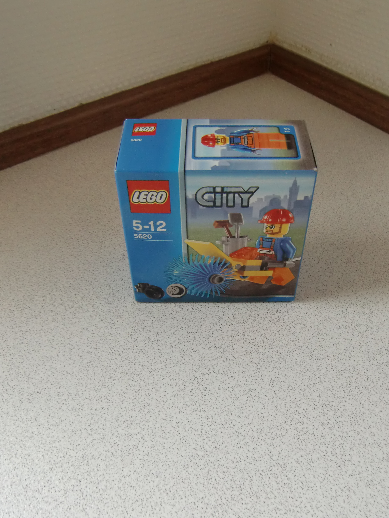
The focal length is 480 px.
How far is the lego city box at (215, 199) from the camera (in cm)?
26.5
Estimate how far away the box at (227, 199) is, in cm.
26.5
